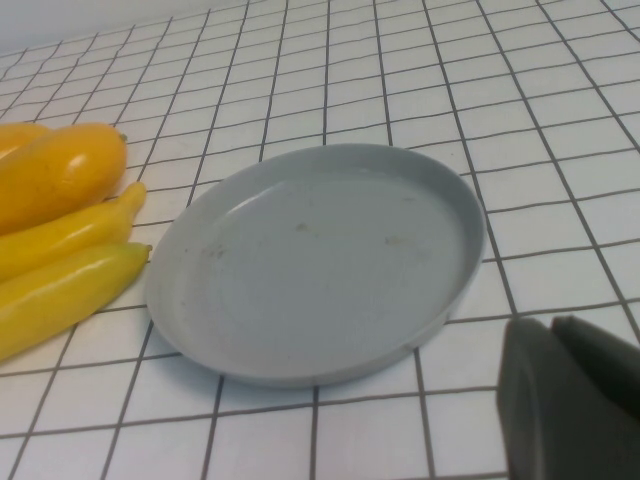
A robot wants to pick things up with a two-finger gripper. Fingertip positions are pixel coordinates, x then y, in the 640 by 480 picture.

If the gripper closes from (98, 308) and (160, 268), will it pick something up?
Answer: No

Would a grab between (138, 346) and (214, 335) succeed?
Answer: No

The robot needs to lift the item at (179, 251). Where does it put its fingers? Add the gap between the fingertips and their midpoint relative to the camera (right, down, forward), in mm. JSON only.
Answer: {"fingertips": [[430, 223], [493, 205]], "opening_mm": 39, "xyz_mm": [86, -23, 360]}

